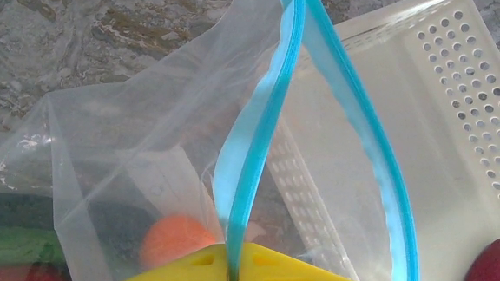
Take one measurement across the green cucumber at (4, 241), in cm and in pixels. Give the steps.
True span ≈ 2.7 cm
Edges: (4, 227), (4, 264)
Span in pixels = 264 − 227 = 37 px
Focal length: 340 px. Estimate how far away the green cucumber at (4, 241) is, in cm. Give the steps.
Distance from the camera = focal length × true span ÷ span in pixels = 340 × 2.7 ÷ 37 = 24.8 cm
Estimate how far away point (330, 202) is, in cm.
34.4
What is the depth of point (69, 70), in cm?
30.2
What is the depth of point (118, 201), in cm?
28.9
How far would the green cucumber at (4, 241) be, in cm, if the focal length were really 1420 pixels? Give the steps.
Distance from the camera = focal length × true span ÷ span in pixels = 1420 × 2.7 ÷ 37 = 103.6 cm
